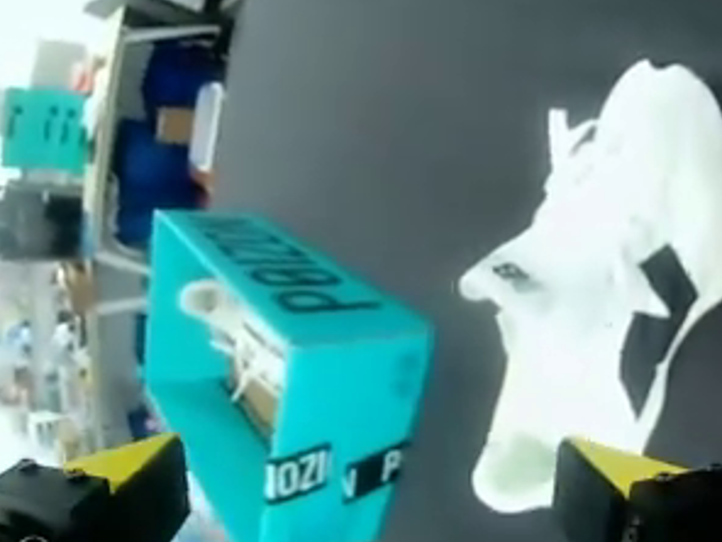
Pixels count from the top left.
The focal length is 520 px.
Based on this photo, what's the distance between pixel x=96, y=506 and pixel x=81, y=181 in cm? Reply in plain English. Pixel x=81, y=181 lies at a distance from pixel x=96, y=506 of about 279.0 cm.
I need to know which of pixel x=96, y=506 and pixel x=30, y=194 is farther from the camera. Reply in plain English. Seen from the camera, of pixel x=96, y=506 and pixel x=30, y=194 the further one is pixel x=30, y=194.
Using depth, how far is pixel x=318, y=203 from pixel x=30, y=194 in cm? Reply in plain English. Straight-line distance, pixel x=318, y=203 to pixel x=30, y=194: 218.6 cm.
Quick one: pixel x=318, y=203 nearer the lens than pixel x=81, y=181? Answer yes or no. yes
At what distance from the camera does pixel x=511, y=25 appear in cm? Reply in plain English. The scene depth at pixel x=511, y=25 is 39.3 cm.
What distance separates pixel x=128, y=164 from the camera in cm? Reply in plain English. The image puts pixel x=128, y=164 at a depth of 242.2 cm.
